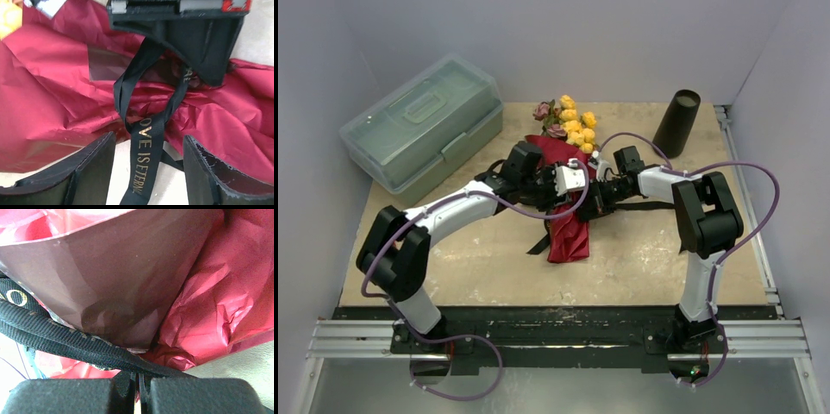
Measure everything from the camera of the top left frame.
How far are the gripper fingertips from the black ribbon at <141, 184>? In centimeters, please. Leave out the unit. 7.5
